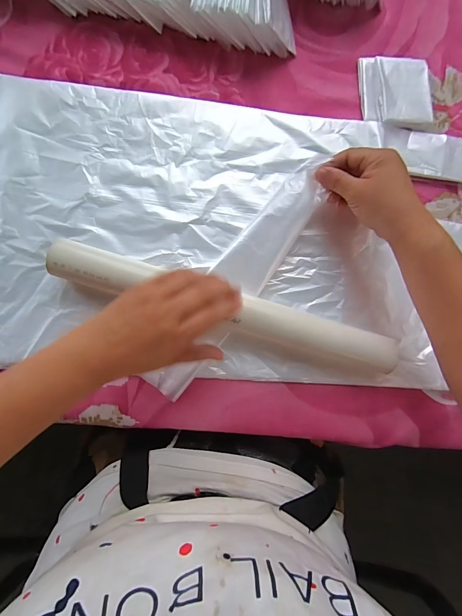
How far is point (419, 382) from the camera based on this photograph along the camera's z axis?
13.48 inches

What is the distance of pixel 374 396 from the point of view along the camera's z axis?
1.148 feet

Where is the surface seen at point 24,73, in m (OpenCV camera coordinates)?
(-0.227, -0.257, 0.337)

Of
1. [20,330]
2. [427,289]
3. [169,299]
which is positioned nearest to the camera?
[169,299]

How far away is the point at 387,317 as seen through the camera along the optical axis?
353mm

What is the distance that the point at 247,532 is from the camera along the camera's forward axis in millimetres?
225

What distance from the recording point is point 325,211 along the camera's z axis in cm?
34.3

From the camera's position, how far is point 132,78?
0.35m

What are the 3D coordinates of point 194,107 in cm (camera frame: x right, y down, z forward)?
(-4.1, -22.6, 34.5)

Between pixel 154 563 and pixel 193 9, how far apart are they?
49.6 centimetres

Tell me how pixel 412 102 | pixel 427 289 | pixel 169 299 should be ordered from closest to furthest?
pixel 169 299 → pixel 427 289 → pixel 412 102

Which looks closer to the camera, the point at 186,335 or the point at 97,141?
the point at 186,335

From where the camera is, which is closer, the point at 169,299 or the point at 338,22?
the point at 169,299

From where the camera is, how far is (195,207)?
0.34 m

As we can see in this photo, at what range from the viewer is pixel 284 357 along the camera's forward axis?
335 millimetres

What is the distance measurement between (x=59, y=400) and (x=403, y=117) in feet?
1.51

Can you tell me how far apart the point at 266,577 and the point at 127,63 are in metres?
0.49

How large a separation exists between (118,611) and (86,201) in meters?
0.34

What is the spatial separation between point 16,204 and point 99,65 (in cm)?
18.3

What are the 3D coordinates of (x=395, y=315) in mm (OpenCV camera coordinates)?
(189, 9, 352)

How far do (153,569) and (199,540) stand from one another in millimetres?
33

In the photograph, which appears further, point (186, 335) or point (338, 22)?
point (338, 22)

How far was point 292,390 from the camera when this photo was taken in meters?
0.34
